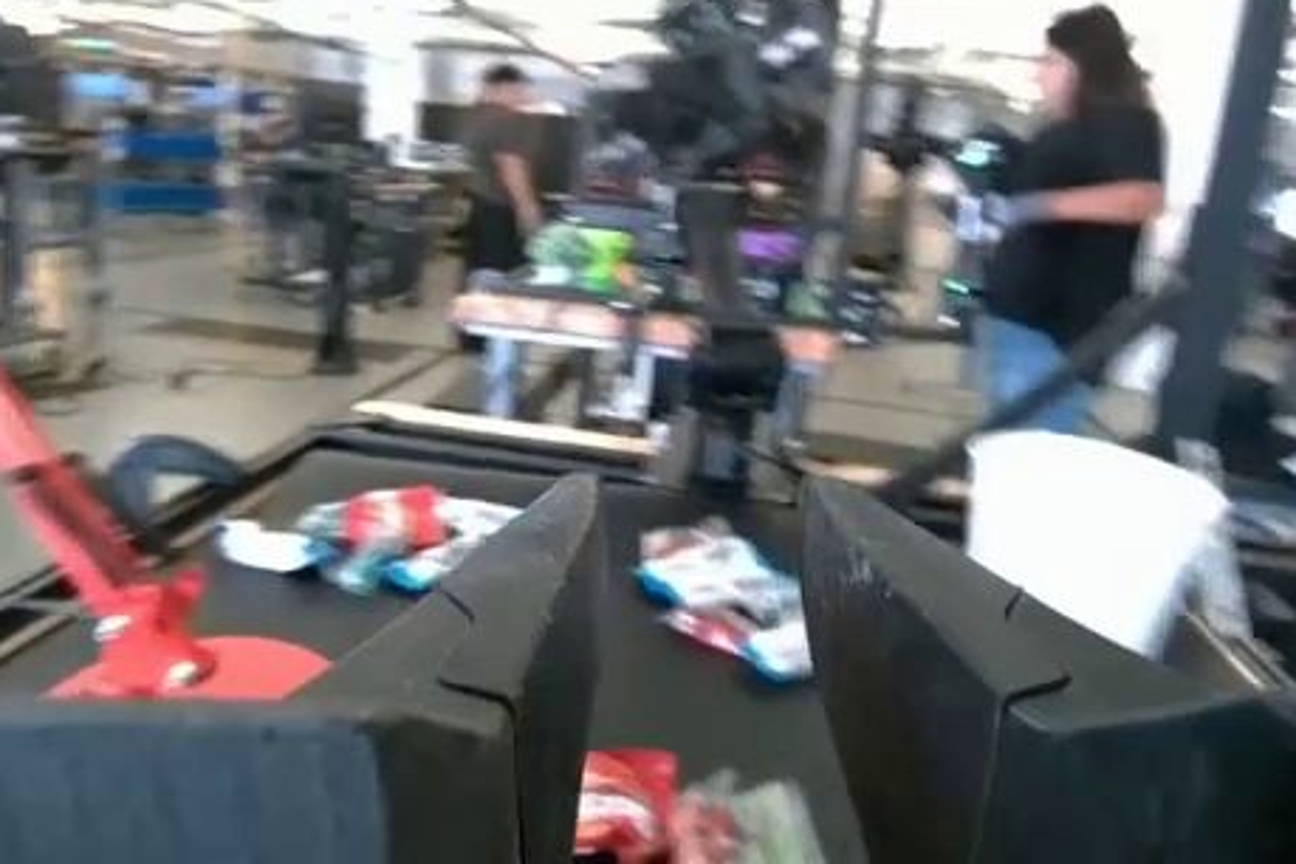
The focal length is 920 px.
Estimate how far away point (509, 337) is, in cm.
190.9
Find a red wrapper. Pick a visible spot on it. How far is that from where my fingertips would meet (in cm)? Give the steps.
Where the fingertips would meet: pixel (711, 522), depth ~ 11.0 cm
Red wrapper: pixel (391, 515), depth ~ 66.8 cm
Forward = object depth - fingertip depth = 66.8 - 11.0 = 55.8 cm
Right of the fingertips ~ -18.2 cm
Down from the fingertips ~ 9.2 cm
Total distance = sqrt(forward**2 + right**2 + down**2) = sqrt(55.8**2 + (-18.2)**2 + 9.2**2) = 59.4 cm
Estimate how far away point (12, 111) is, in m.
3.96
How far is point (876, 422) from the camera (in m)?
4.25
